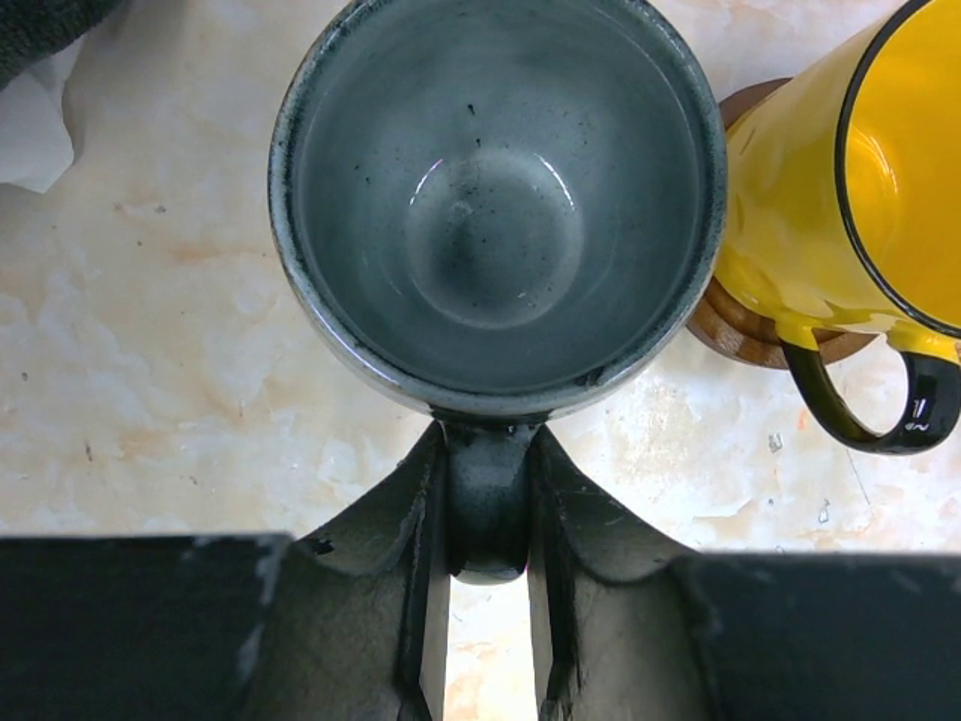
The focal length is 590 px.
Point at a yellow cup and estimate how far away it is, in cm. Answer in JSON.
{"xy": [843, 241], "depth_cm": 13.8}
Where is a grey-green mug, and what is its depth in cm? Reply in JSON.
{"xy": [499, 188], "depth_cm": 13.4}
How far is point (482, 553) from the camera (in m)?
0.117
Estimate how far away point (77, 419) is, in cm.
21.0
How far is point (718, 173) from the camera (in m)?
0.104
